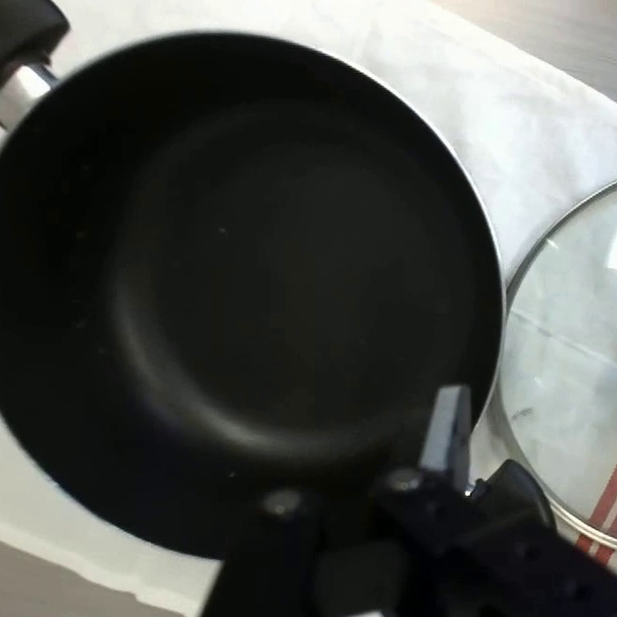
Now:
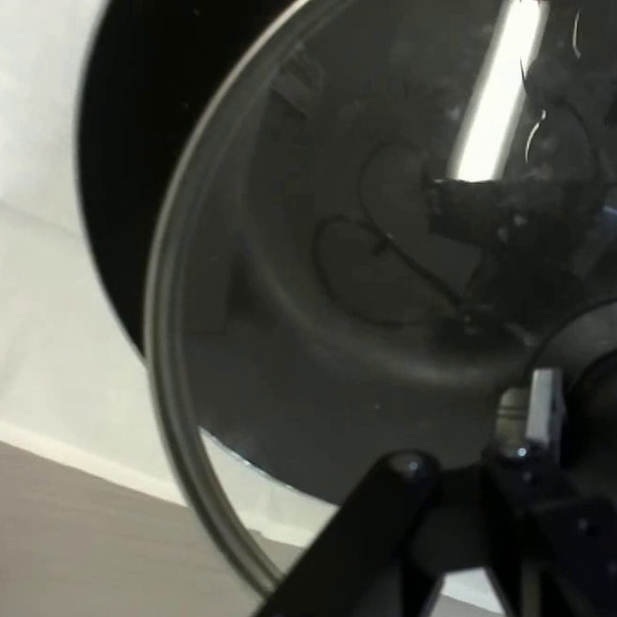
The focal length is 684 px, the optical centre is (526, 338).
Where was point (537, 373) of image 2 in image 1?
moved
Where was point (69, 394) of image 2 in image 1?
out of view
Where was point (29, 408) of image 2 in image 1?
out of view
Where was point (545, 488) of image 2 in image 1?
on the gripper
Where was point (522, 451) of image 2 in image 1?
on the gripper
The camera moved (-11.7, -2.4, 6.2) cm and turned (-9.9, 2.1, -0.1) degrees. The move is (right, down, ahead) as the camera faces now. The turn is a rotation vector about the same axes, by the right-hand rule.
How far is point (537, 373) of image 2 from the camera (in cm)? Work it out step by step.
Match in image 1: it moved, so can't triangulate
Depth ≈ 15.6 cm
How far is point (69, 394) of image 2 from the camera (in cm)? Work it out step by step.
Match in image 1: out of view, so can't triangulate
Depth ≈ 36.8 cm
